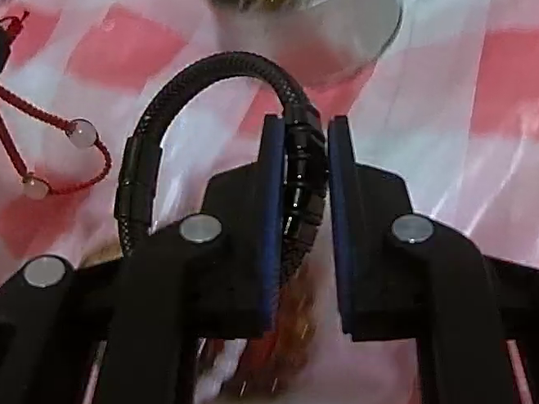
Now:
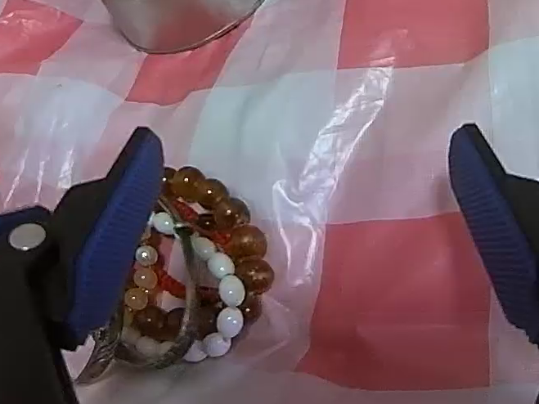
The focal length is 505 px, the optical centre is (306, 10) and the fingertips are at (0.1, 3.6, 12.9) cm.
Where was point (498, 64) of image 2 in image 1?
out of view
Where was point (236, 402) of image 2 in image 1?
out of view
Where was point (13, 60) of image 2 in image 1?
[115, 72]
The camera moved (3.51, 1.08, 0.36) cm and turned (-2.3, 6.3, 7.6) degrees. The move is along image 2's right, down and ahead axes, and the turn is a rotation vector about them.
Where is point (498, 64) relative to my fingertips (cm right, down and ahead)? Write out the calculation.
Match in image 1: out of view, so can't triangulate
Depth ≈ 15.8 cm
Right of the camera ≈ 6.4 cm
Down from the camera ≈ 1.8 cm
Offset = (right, down, depth) - fingertips = (6.4, 1.8, 15.8) - (0.1, 3.6, 12.9) = (6.3, -1.8, 2.9) cm
Between the fingers? no
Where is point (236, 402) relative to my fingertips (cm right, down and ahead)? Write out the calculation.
Match in image 1: out of view, so can't triangulate
Depth ≈ 11.0 cm
Right of the camera ≈ -2.0 cm
Down from the camera ≈ 11.1 cm
Offset = (right, down, depth) - fingertips = (-2.0, 11.1, 11.0) - (0.1, 3.6, 12.9) = (-2.1, 7.5, -1.9) cm
Between the fingers? no
